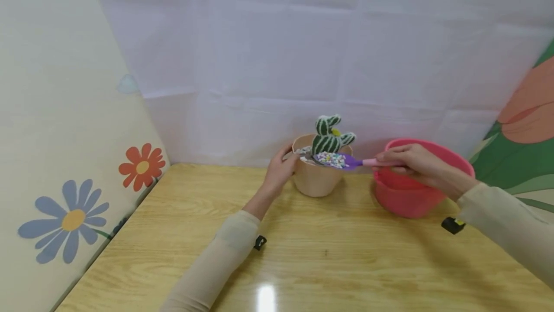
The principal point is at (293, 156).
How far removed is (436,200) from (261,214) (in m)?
0.416

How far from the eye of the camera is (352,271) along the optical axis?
1.536ft

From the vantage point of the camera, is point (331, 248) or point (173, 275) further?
point (331, 248)

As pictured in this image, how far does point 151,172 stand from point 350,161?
56.8 centimetres

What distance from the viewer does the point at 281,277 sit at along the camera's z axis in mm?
446

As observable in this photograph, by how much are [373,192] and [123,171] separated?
698 mm

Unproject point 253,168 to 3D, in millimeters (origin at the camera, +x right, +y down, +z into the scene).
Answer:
(-135, 45, 713)

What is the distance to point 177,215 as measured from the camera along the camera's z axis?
538mm

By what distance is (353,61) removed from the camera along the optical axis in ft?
1.805

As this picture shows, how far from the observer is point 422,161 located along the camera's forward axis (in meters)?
0.412

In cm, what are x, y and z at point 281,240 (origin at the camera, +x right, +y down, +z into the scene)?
(-2.8, 22.7, 51.8)

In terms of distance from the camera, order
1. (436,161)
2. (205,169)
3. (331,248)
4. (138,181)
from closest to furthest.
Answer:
(436,161), (331,248), (138,181), (205,169)

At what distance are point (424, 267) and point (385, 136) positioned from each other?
392 millimetres

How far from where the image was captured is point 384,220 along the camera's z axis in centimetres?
59.4

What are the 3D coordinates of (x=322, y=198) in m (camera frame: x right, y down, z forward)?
(0.089, 0.141, 0.646)

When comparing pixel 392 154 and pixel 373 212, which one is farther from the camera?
pixel 373 212

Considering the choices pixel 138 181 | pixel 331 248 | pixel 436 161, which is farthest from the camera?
pixel 138 181

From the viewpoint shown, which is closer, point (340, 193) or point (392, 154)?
point (392, 154)

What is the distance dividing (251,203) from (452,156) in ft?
1.700

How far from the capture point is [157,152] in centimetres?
61.8

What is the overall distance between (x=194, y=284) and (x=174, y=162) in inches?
17.88

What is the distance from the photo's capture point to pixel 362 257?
502 millimetres

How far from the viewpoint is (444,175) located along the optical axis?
39.4 centimetres
